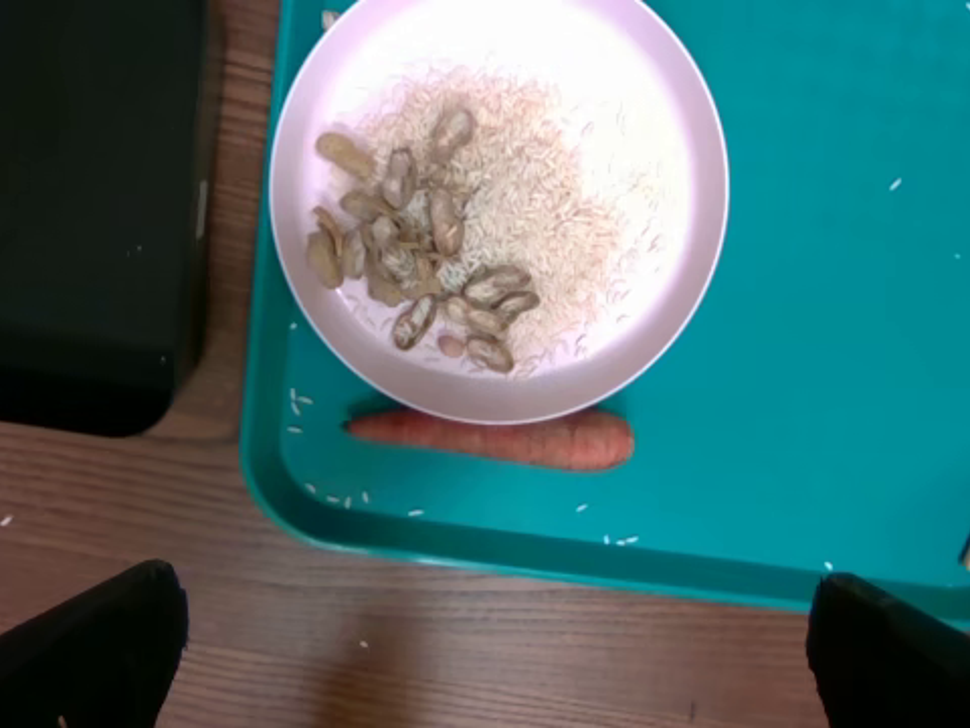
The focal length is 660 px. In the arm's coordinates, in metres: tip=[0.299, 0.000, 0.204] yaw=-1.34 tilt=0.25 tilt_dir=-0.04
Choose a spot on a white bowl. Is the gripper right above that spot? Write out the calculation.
White bowl: at (621, 57)
Spot straight below the gripper: (466, 345)
Gap right in the picture ≈ 0.063 m
Gap up in the picture ≈ 0.121 m
Picture right, in the arm's axes = (cos(yaw), sin(yaw)) = (cos(-1.34), sin(-1.34)) = (0.229, -0.973)
Picture up, in the arm's axes = (-sin(yaw), cos(yaw)) = (0.973, 0.229)
Move = gap right × picture right + gap up × picture up = 0.063 × (0.229, -0.973) + 0.121 × (0.973, 0.229) = (0.132, -0.034) m
New position = tip + move = (0.299, 0.000) + (0.132, -0.034) = (0.431, -0.034) m
Distance to move = √(0.132² + (-0.034)²) = 0.136 m
Lined up (within 0.02 m)? 0.136 ≥ 0.02, so no
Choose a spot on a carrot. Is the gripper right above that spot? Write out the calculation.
Carrot: at (585, 441)
Spot straight below the gripper: (466, 345)
Gap right in the picture ≈ 0.052 m
Gap up in the picture ≈ -0.040 m
Picture right, in the arm's axes = (cos(yaw), sin(yaw)) = (cos(-1.34), sin(-1.34)) = (0.229, -0.973)
Picture up, in the arm's axes = (-sin(yaw), cos(yaw)) = (0.973, 0.229)
Move = gap right × picture right + gap up × picture up = 0.052 × (0.229, -0.973) + (-0.040) × (0.973, 0.229) = (-0.027, -0.060) m
New position = tip + move = (0.299, 0.000) + (-0.027, -0.060) = (0.272, -0.060) m
Distance to move = √((-0.027)² + (-0.060)²) = 0.066 m
Lined up (within 0.02 m)? 0.066 ≥ 0.02, so no
